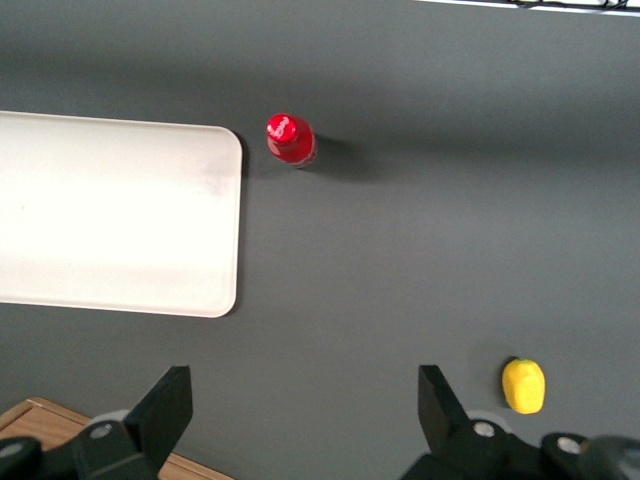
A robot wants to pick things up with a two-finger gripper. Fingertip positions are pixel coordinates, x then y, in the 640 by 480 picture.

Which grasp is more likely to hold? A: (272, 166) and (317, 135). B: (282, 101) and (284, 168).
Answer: B

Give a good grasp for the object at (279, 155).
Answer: [[286, 99], [291, 170]]

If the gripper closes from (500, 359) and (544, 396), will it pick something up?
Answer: Yes

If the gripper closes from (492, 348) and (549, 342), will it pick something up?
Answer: No

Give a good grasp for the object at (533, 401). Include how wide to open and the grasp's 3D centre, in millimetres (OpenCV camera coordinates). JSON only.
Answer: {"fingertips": [[500, 402], [533, 355]], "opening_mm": 85, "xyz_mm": [280, 203, 557]}

